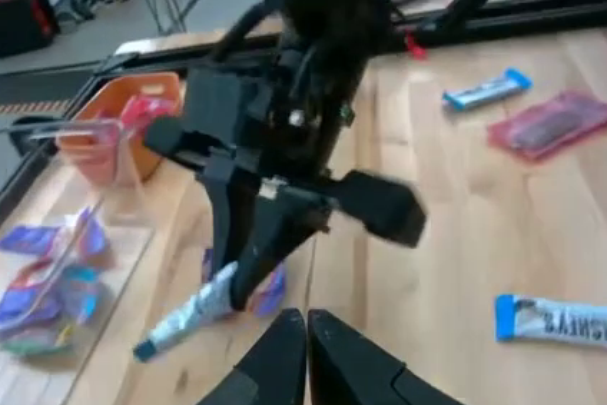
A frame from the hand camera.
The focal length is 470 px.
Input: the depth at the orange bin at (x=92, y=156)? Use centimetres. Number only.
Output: 49.2
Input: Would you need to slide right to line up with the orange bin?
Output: No
